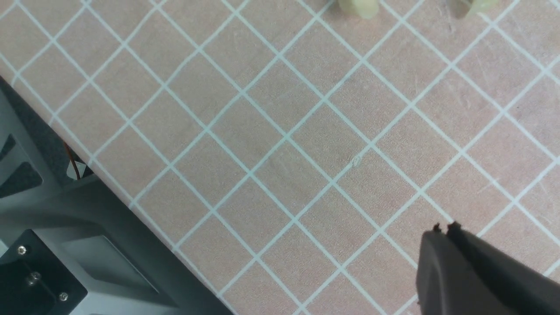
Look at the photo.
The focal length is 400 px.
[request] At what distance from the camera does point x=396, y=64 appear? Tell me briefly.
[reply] Point x=396, y=64 sits 29.7 cm from the camera.
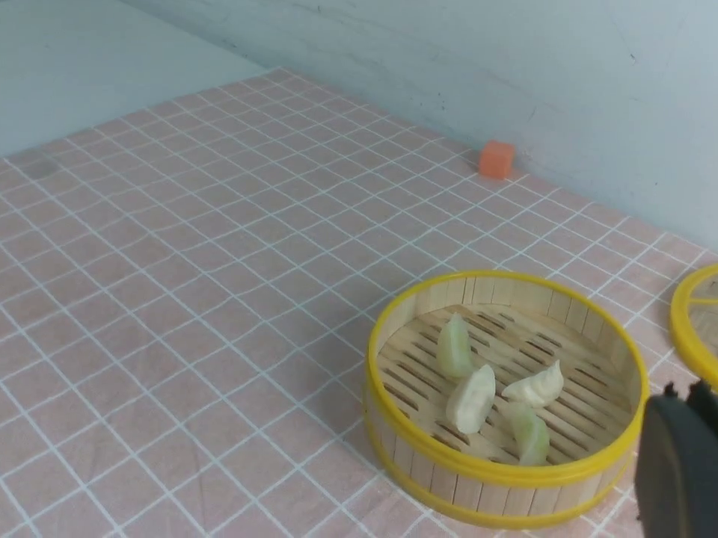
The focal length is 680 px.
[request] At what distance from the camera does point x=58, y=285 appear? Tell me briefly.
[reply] Point x=58, y=285 sits 71.3 cm from the camera.
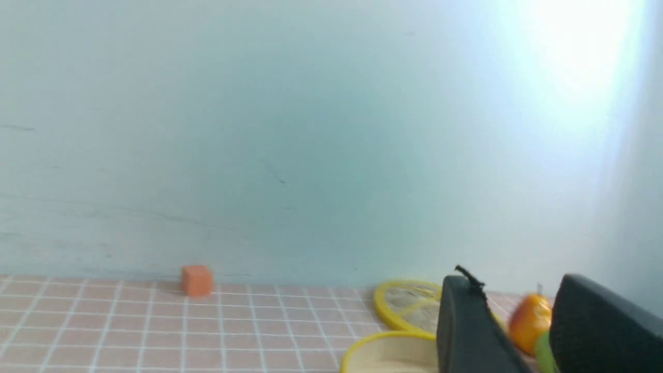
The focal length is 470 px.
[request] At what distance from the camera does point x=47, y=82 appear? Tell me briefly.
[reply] Point x=47, y=82 sits 60.3 cm from the camera.
